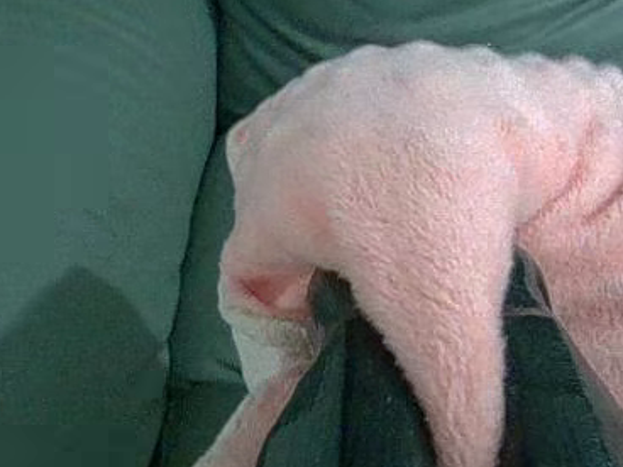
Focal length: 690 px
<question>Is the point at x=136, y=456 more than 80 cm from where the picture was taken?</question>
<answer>No</answer>
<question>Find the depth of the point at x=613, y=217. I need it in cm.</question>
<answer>10 cm</answer>
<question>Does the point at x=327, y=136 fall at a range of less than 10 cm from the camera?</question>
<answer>Yes</answer>
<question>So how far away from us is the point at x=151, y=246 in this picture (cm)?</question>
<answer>44 cm</answer>
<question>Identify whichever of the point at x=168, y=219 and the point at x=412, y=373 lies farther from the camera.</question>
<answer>The point at x=168, y=219</answer>
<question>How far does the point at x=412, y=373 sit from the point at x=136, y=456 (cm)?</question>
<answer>34 cm</answer>
